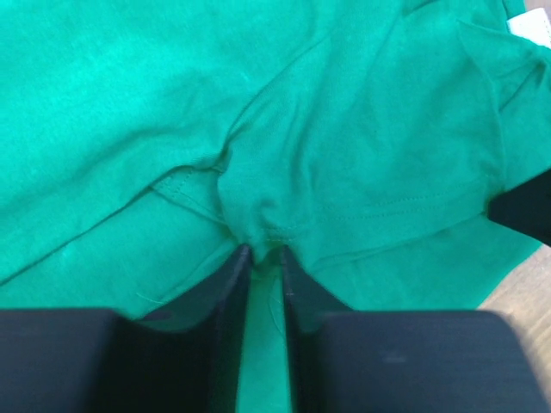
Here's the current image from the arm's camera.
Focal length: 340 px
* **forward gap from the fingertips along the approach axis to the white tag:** 13.7 cm
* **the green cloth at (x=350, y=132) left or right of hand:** right
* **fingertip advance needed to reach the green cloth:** 5.5 cm
